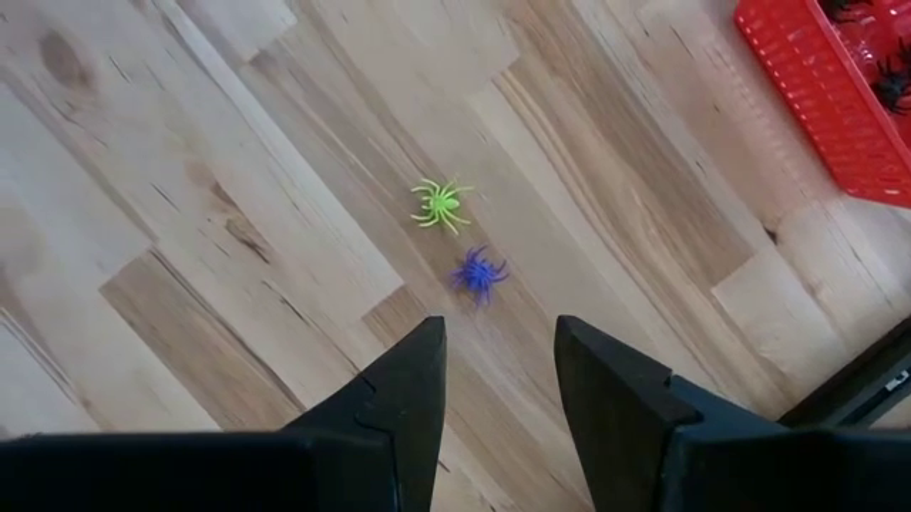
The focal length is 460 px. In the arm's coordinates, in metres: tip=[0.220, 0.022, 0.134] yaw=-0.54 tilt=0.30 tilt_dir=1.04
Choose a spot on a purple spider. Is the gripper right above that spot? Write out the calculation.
Purple spider: at (478, 275)
Going straight down, the gripper lands at: (484, 274)
Error right in the image ≈ -0.002 m
Error up in the image ≈ 0.000 m
Image right, in the arm's axes = (cos(yaw), sin(yaw)) = (cos(-0.54), sin(-0.54)) = (0.858, -0.514)
Image up, in the arm's axes = (-sin(yaw), cos(yaw)) = (0.514, 0.858)
Move = error right * image right + error up * image up = -0.002 * (0.858, -0.514) + 0.000 * (0.514, 0.858) = (-0.002, 0.001) m
Goal = tip + move = (0.220, 0.022) + (-0.002, 0.001) = (0.218, 0.023) m
Distance to move = sqrt((-0.002)^2 + 0.001^2) = 0.002 m
Lined up (within 0.02 m)? 0.002 < 0.02, so yes
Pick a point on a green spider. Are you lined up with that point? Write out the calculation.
Green spider: at (441, 204)
Going straight down, the gripper lands at: (484, 274)
Error right in the image ≈ -0.024 m
Error up in the image ≈ 0.039 m
Image right, in the arm's axes = (cos(yaw), sin(yaw)) = (cos(-0.54), sin(-0.54)) = (0.858, -0.514)
Image up, in the arm's axes = (-sin(yaw), cos(yaw)) = (0.514, 0.858)
Move = error right * image right + error up * image up = -0.024 * (0.858, -0.514) + 0.039 * (0.514, 0.858) = (-0.001, 0.046) m
Goal = tip + move = (0.220, 0.022) + (-0.001, 0.046) = (0.219, 0.068) m
Distance to move = sqrt((-0.001)^2 + 0.046^2) = 0.046 m
Lined up (within 0.02 m)? 0.046 >= 0.02, so no
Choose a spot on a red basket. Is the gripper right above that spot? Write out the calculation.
Red basket: at (817, 56)
Going straight down, the gripper lands at: (484, 274)
Error right in the image ≈ 0.155 m
Error up in the image ≈ 0.107 m
Image right, in the arm's axes = (cos(yaw), sin(yaw)) = (cos(-0.54), sin(-0.54)) = (0.858, -0.514)
Image up, in the arm's axes = (-sin(yaw), cos(yaw)) = (0.514, 0.858)
Move = error right * image right + error up * image up = 0.155 * (0.858, -0.514) + 0.107 * (0.514, 0.858) = (0.188, 0.012) m
Goal = tip + move = (0.220, 0.022) + (0.188, 0.012) = (0.408, 0.034) m
Distance to move = sqrt(0.188^2 + 0.012^2) = 0.188 m
Lined up (within 0.02 m)? 0.188 >= 0.02, so no
